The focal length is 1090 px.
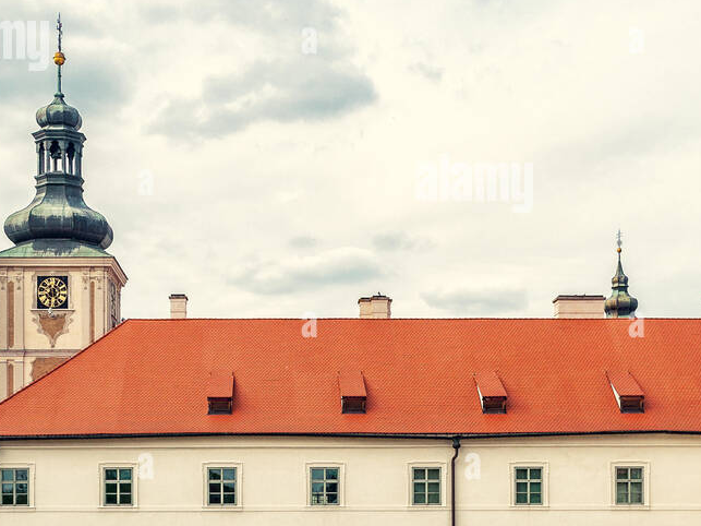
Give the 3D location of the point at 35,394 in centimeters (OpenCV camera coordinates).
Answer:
(-855, 359, 3113)

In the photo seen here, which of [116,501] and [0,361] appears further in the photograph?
[0,361]

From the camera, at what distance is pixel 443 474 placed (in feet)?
95.5

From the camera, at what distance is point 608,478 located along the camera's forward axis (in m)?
28.6

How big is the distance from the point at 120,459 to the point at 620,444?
43.6 feet

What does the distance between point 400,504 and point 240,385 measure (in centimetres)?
559

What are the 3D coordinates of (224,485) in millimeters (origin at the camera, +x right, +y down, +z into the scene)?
(-3292, 5860, 29534)

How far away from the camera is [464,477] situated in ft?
95.3

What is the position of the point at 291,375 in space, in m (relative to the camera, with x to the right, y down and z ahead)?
(-1.62, 3.17, 31.13)

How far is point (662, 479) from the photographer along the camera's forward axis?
2854 cm

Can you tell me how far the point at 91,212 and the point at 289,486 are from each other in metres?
24.4

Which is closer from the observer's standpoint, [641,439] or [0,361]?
[641,439]

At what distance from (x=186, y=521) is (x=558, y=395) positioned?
1047 centimetres

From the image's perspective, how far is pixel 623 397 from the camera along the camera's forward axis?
95.7ft

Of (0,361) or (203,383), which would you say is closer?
(203,383)

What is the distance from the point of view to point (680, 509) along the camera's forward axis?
93.1 ft

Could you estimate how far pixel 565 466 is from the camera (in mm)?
28823

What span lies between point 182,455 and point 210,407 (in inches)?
56.3

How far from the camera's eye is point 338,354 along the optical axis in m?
31.8

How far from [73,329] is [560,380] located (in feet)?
81.2

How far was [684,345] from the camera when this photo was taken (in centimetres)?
3150
